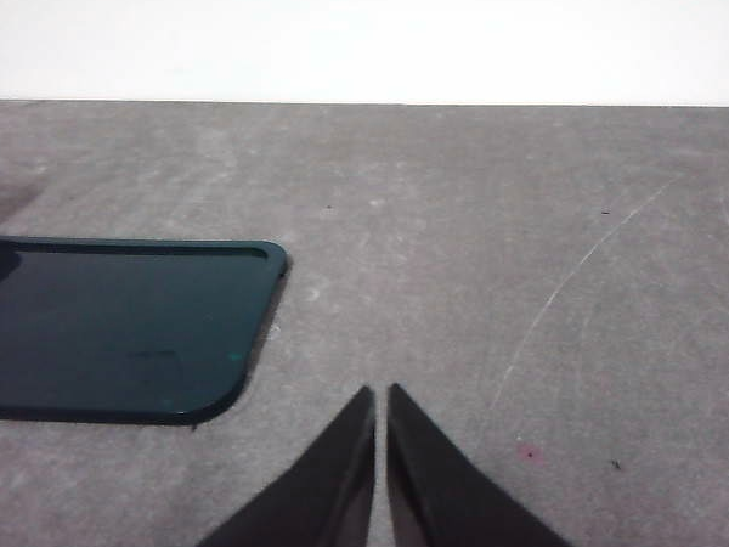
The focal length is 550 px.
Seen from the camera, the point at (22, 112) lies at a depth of 27.1 in.
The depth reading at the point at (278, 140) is 23.1 in.
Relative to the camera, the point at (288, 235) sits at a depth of 16.5 in.
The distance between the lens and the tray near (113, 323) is 13.0 in.
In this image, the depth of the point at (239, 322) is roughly 12.7 in.
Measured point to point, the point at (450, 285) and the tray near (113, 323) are 8.2 in apart.
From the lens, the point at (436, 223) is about 16.9 in away.
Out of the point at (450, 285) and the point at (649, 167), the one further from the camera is the point at (649, 167).
